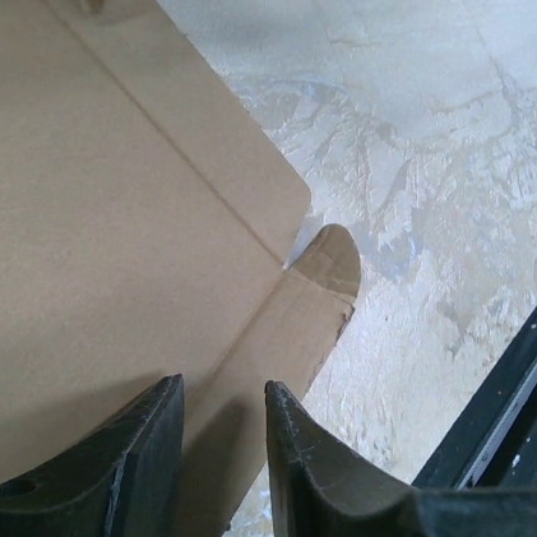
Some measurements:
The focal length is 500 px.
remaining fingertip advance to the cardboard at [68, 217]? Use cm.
3.6 centimetres.
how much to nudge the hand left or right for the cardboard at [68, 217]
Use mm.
45 millimetres left.
